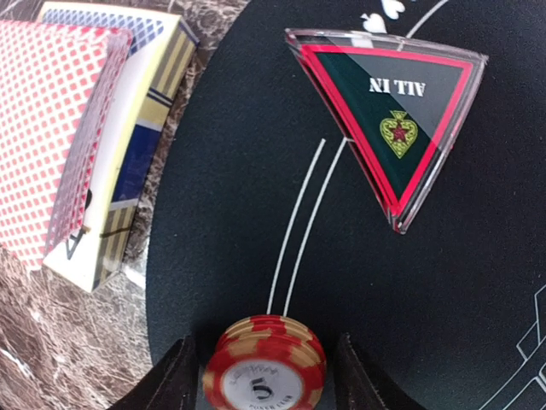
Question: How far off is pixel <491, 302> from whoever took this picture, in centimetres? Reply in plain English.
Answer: Pixel <491, 302> is at a depth of 8.9 cm.

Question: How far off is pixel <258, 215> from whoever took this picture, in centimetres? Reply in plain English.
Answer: Pixel <258, 215> is at a depth of 9.1 cm.

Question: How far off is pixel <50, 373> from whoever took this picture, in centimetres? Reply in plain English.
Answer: Pixel <50, 373> is at a depth of 11.1 cm.

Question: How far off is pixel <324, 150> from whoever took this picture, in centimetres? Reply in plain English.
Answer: Pixel <324, 150> is at a depth of 8.8 cm.

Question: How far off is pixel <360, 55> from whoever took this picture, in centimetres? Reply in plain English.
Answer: Pixel <360, 55> is at a depth of 8.0 cm.

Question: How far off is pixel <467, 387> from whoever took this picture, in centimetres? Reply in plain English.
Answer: Pixel <467, 387> is at a depth of 9.4 cm.

